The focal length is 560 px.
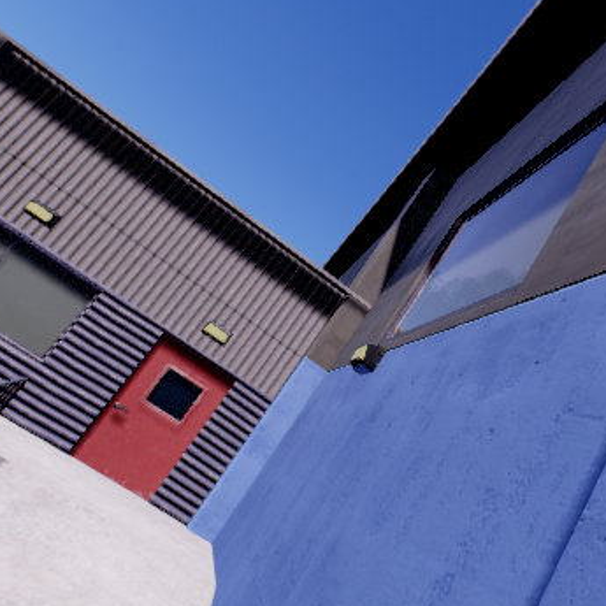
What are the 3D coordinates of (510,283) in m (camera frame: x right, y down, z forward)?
(1.89, -0.17, 4.87)

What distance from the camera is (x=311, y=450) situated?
722 centimetres

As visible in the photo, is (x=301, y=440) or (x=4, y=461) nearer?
(x=4, y=461)

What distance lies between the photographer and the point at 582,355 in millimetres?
2725

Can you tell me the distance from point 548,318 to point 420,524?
59.2 inches

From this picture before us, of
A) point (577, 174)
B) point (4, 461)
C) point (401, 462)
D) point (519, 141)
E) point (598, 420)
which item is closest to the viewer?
point (598, 420)

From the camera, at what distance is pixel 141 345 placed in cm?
1023

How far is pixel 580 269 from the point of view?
3413mm

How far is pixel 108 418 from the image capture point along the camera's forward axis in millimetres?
9990

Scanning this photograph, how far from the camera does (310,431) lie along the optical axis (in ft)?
26.9

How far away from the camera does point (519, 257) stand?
513 centimetres

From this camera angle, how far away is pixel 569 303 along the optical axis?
128 inches

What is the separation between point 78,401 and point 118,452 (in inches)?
41.8

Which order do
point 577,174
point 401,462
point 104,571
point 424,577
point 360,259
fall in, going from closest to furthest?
point 424,577 → point 401,462 → point 577,174 → point 104,571 → point 360,259

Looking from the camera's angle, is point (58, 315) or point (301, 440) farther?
point (58, 315)

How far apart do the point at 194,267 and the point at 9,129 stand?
3.68m

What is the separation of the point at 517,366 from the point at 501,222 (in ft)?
12.1

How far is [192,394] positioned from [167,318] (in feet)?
4.57

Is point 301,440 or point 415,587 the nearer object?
point 415,587

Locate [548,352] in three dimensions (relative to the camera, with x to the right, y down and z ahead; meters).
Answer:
(1.44, 0.29, 3.08)

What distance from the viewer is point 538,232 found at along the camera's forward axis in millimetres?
5085

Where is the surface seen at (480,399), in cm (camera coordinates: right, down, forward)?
(117, 64, 352)

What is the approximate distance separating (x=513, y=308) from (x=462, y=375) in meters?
0.63
